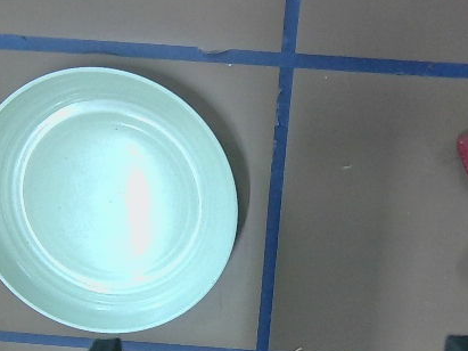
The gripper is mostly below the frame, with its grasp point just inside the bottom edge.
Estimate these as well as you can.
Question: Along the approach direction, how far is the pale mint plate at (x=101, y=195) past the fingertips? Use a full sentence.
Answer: The forward distance from the fingertips along the tool axis to the pale mint plate is 9.6 in.

